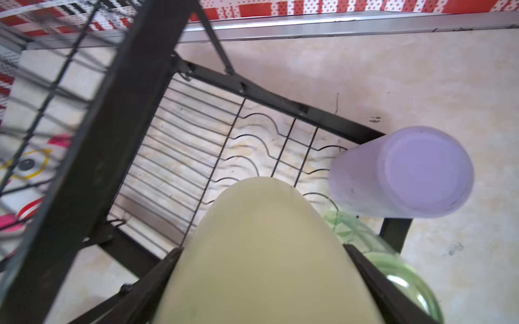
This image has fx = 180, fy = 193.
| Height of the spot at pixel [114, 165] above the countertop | 0.22 meters |
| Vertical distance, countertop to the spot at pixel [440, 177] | 0.15 meters |
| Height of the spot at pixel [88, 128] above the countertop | 0.24 meters |
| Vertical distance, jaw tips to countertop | 0.19 meters |
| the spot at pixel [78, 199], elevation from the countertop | 0.23 meters |
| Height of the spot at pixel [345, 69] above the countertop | 0.00 meters |
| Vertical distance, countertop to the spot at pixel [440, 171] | 0.15 meters |
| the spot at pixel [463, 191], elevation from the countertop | 0.15 meters |
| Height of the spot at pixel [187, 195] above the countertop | 0.00 meters |
